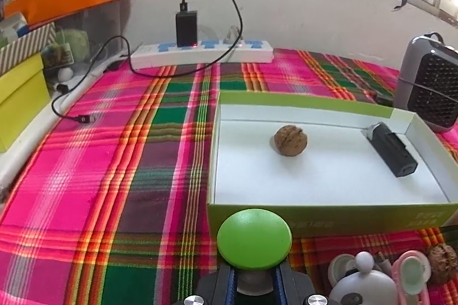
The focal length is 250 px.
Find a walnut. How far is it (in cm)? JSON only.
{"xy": [290, 140], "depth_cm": 20.9}
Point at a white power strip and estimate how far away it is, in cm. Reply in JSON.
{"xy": [201, 52], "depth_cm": 37.1}
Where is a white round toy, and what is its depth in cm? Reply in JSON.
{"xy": [365, 287], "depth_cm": 11.9}
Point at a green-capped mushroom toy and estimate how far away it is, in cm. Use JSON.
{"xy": [254, 238], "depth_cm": 10.7}
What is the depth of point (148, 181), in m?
0.19
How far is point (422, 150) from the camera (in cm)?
24.4
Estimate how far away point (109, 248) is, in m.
0.15
